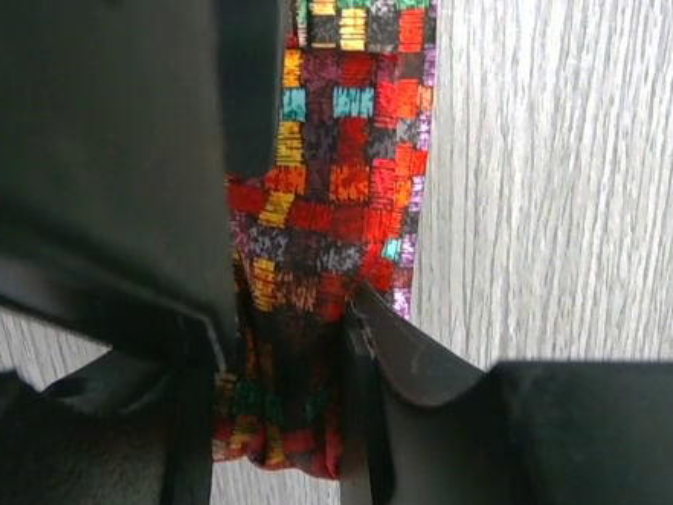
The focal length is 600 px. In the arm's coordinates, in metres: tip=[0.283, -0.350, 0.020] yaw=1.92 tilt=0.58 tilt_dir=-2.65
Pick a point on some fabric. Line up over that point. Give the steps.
Fabric: at (328, 221)
Where the gripper would land: (284, 271)
Error right in the image ≈ 0.011 m
Error up in the image ≈ 0.025 m
Image right, in the arm's axes = (cos(yaw), sin(yaw)) = (cos(1.92), sin(1.92)) = (-0.342, 0.940)
Image up, in the arm's axes = (-sin(yaw), cos(yaw)) = (-0.940, -0.342)
Move = error right × image right + error up × image up = 0.011 × (-0.342, 0.940) + 0.025 × (-0.940, -0.342) = (-0.027, 0.002) m
Goal = tip + move = (0.283, -0.350) + (-0.027, 0.002) = (0.256, -0.348) m
Distance to move = √((-0.027)² + 0.002²) = 0.027 m
Already lined up (within 0.02 m)? 0.027 ≥ 0.02, so no
